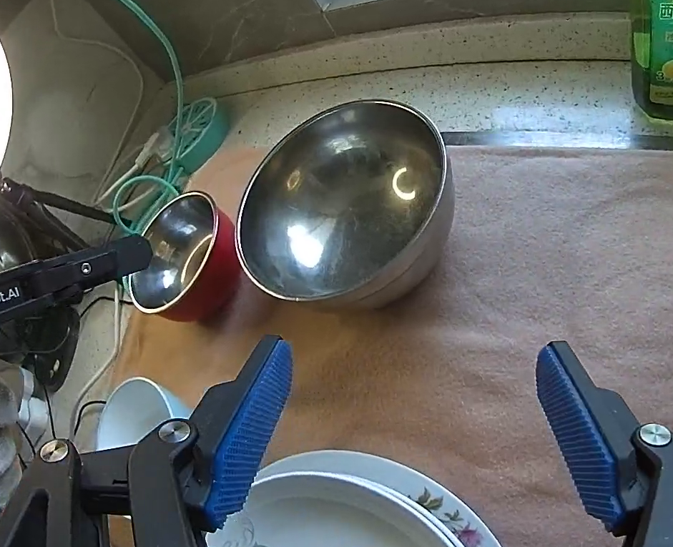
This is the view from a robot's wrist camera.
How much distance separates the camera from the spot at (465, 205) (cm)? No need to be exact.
29 cm
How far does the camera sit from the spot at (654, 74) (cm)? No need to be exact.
23 cm
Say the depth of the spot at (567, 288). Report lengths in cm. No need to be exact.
23 cm
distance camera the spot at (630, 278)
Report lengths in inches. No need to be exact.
8 in
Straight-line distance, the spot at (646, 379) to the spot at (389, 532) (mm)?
162 mm
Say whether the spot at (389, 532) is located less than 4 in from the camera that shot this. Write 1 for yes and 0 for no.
0
